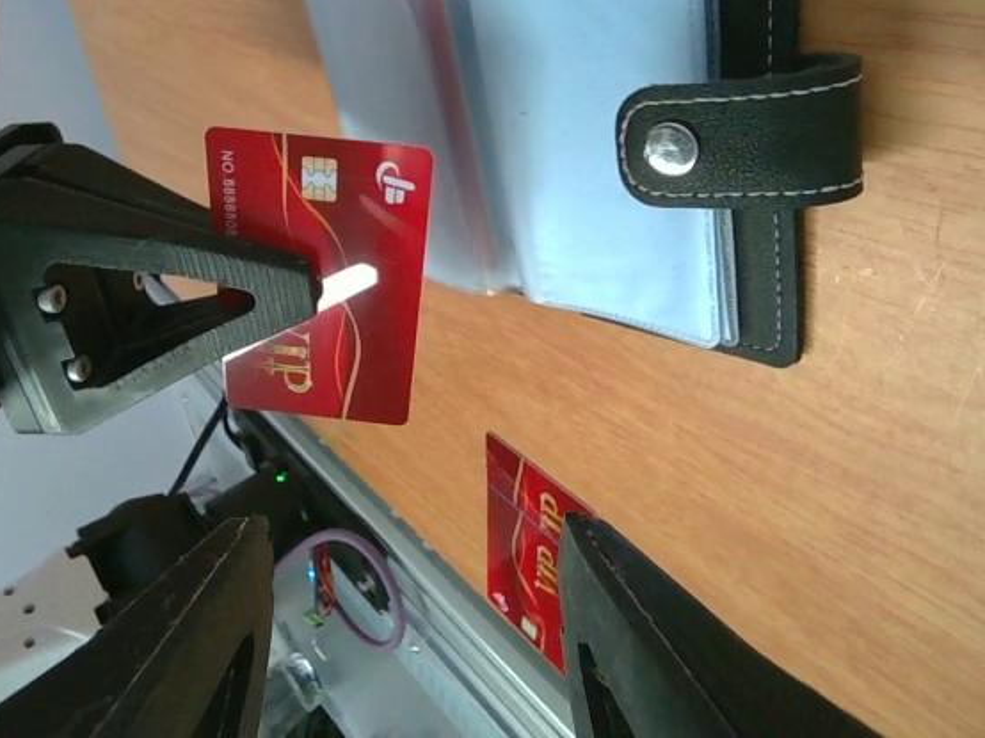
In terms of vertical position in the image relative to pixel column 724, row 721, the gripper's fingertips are further up.
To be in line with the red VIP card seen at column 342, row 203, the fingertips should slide 1.8 centimeters to the left.
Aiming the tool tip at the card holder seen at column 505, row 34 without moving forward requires 2.1 centimeters to the right and 5.8 centimeters up.
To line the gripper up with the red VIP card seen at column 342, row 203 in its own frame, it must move 2.1 centimeters up.
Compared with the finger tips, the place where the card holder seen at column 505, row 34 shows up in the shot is higher.
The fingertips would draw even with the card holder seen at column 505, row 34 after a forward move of 10.3 centimeters.
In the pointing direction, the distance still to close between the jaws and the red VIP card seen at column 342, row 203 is 9.0 centimeters.
